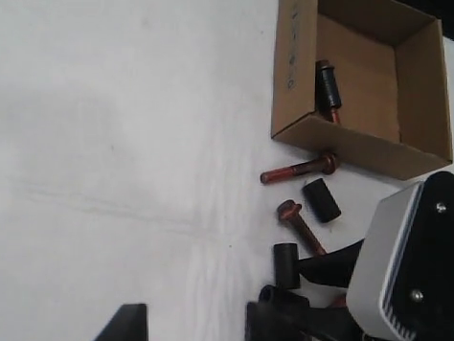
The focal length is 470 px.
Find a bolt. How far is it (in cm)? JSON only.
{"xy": [289, 210], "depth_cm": 36.4}
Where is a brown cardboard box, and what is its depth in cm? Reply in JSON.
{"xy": [383, 45], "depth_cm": 48.3}
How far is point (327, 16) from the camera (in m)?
0.457
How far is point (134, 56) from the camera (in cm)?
35.7
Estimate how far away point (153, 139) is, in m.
0.347
